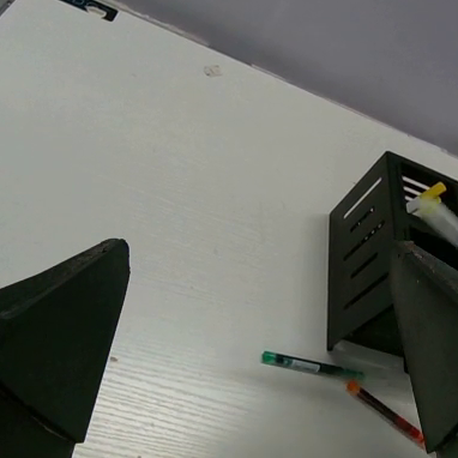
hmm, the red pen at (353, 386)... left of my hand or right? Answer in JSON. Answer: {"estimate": "right"}
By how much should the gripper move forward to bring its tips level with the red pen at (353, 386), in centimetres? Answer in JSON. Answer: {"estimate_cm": 7.3}
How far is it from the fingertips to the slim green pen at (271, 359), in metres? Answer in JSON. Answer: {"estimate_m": 0.335}
